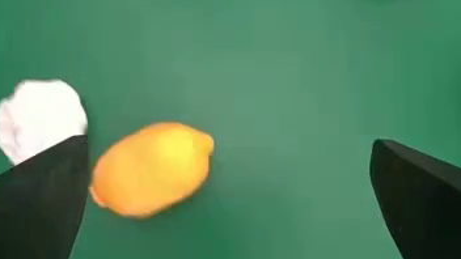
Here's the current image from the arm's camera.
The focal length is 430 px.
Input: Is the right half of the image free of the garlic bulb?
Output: yes
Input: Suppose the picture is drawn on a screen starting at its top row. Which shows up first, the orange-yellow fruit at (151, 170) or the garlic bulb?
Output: the garlic bulb
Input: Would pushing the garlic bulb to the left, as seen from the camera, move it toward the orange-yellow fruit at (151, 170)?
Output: no
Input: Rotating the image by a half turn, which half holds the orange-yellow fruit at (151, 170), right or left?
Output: right
